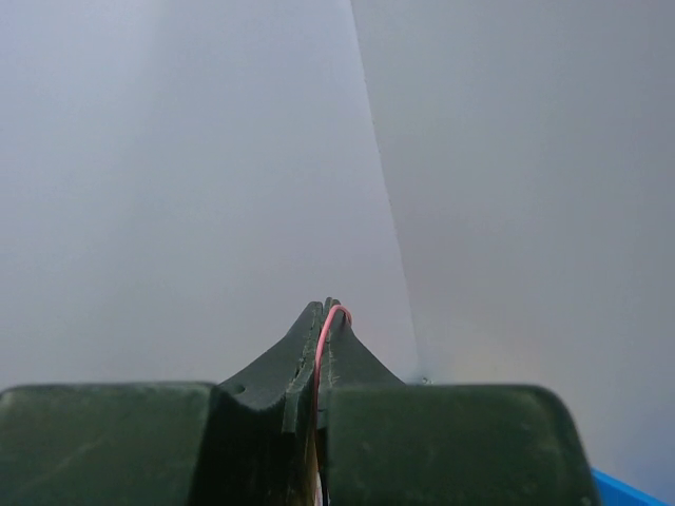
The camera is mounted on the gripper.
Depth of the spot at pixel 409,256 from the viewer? ~819 millimetres
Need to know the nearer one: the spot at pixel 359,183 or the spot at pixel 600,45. the spot at pixel 600,45
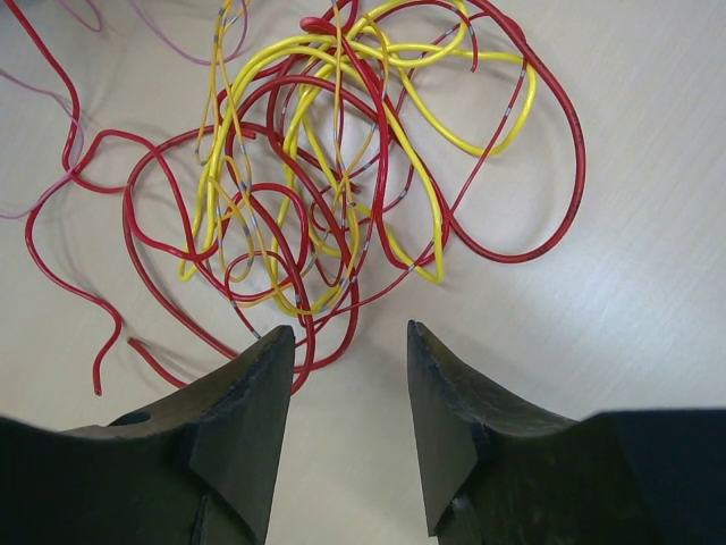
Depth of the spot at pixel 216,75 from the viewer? ~204 millimetres
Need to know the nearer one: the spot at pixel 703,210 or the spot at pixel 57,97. the spot at pixel 703,210
